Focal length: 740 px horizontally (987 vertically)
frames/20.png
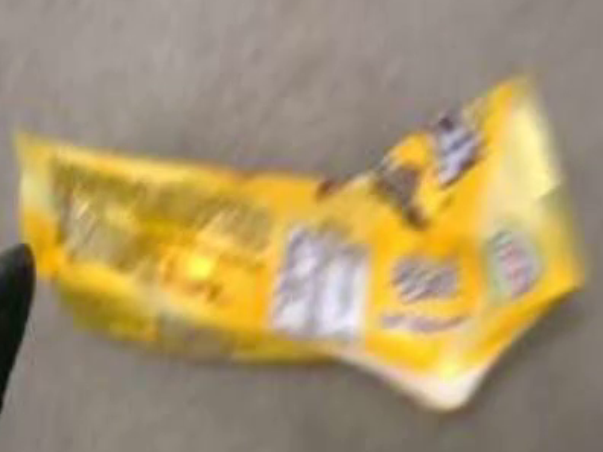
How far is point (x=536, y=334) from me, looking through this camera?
approximately 9.1 inches

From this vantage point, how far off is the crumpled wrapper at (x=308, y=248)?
approximately 8.5 inches

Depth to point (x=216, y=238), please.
approximately 8.4 inches

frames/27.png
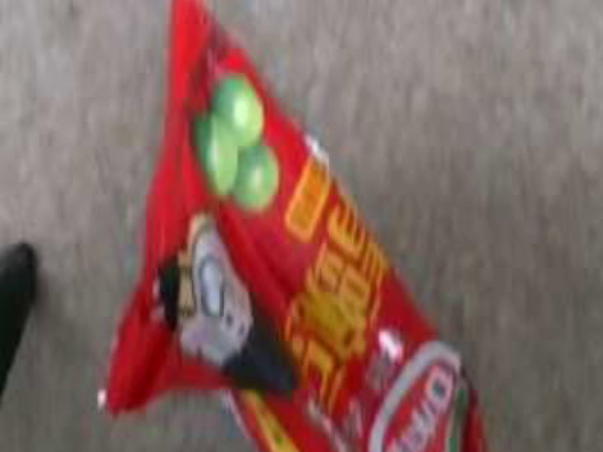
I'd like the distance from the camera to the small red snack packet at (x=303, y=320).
approximately 4.6 inches

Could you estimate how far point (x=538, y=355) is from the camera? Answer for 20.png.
approximately 9.1 inches

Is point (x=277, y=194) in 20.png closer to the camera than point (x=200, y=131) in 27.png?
no

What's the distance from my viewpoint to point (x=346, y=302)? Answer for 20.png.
approximately 8.4 inches

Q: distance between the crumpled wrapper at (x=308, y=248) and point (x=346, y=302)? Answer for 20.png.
approximately 0.6 inches

